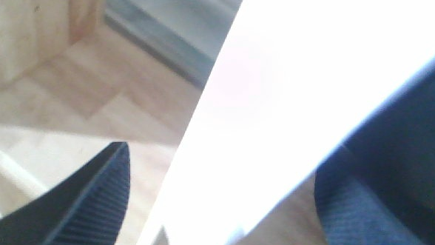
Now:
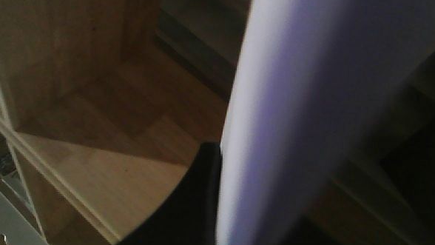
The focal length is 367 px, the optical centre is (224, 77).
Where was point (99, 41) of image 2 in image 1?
[44, 21]
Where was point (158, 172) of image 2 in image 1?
hidden
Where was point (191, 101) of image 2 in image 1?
[147, 79]
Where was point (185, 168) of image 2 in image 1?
[142, 146]
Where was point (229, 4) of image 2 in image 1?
out of view
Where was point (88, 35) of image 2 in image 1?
[31, 14]
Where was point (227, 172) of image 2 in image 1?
moved
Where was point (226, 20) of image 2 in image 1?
out of view
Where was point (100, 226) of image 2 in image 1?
hidden
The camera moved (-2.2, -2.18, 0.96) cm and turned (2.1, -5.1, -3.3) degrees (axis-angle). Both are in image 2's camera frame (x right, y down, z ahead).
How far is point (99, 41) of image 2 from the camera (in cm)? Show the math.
Same point in image 1: (44, 21)
Lens distortion: small
With the camera's turn undone = (44, 21) rotated by (-2.1, 5.1, 3.3) degrees = (87, 28)
Disparity in y = 28 - 41 = -13 px
Pixels from centre = 28 - 77 = -49 px
Depth = (focal length · move down - pixels from centre · move ahead) / disparity = (367 · (-2.18) - (-49) · 0.96) / (-13) = (-800.06 - (-47.04)) / (-13) = -753.02 / (-13) = 57.9 cm
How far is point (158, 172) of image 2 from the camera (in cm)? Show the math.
Same point in image 1: hidden, so can't triangulate
Depth by eye ≈ 57.5 cm
